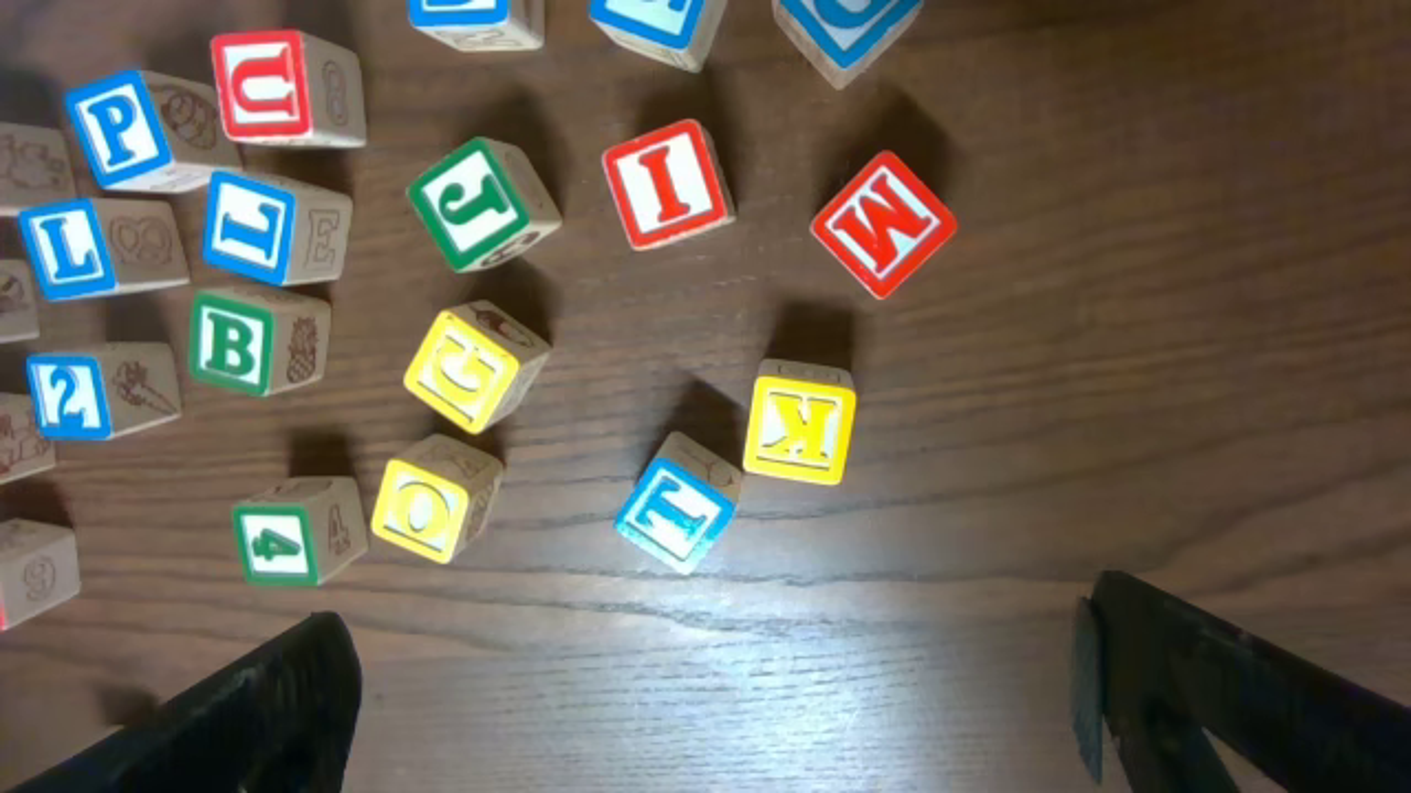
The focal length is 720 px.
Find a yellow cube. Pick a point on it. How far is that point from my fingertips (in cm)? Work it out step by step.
Where the fingertips would meet: pixel (696, 655), depth ≈ 9.5 cm
Yellow cube: pixel (481, 355), depth ≈ 22.3 cm
Ahead = object depth - fingertip depth = 22.3 - 9.5 = 12.8 cm
Right of the fingertips ≈ -6.7 cm
Down from the fingertips ≈ -4.6 cm
Total distance = √(ahead² + right² + down²) = √(12.8² + (-6.7)² + (-4.6)²) = 15.2 cm
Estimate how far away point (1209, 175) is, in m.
0.21
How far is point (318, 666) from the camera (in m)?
0.09
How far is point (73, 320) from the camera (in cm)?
27.6
